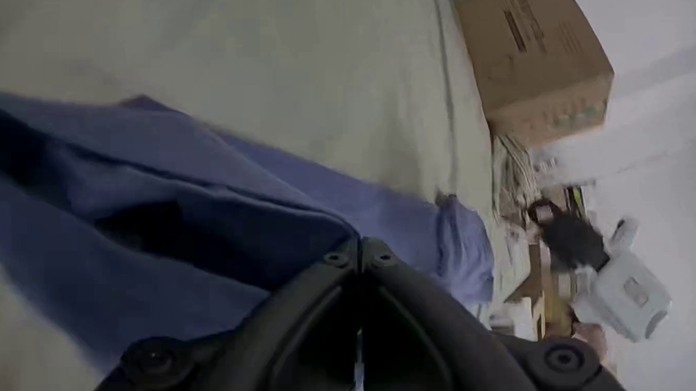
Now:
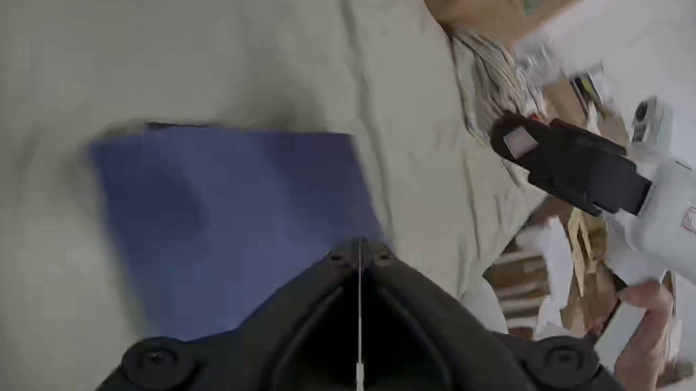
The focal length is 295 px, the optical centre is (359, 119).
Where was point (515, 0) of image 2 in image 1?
[552, 119]
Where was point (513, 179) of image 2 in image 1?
[510, 259]
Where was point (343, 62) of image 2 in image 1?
[445, 143]
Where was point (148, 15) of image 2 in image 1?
[358, 64]
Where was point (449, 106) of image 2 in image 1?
[486, 193]
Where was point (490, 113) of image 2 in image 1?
[508, 202]
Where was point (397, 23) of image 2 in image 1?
[466, 115]
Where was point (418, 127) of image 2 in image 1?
[472, 205]
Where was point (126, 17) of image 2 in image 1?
[346, 59]
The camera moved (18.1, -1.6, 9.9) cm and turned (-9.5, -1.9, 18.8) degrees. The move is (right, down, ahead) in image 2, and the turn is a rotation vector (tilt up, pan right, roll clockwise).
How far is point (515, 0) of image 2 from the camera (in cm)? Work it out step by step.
In image 1: (552, 119)
Lens distortion: too large to triangulate
Depth by eye ≈ 72.4 cm
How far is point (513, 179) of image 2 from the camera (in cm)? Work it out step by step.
In image 1: (510, 259)
Lens distortion: too large to triangulate
Depth by eye ≈ 68.4 cm
